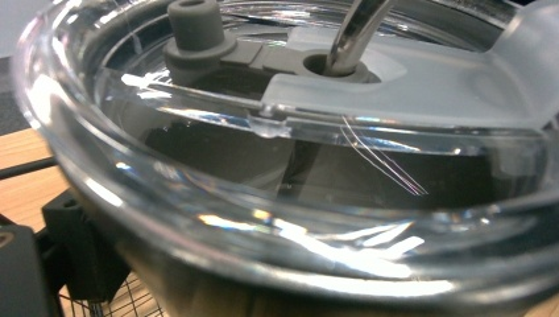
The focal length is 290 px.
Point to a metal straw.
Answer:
(352, 32)

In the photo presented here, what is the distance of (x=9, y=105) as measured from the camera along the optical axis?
1165mm

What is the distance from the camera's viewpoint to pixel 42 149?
264 mm

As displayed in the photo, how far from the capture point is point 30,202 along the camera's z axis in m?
0.23

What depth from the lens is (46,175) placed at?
0.25m

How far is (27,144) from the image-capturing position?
0.27m
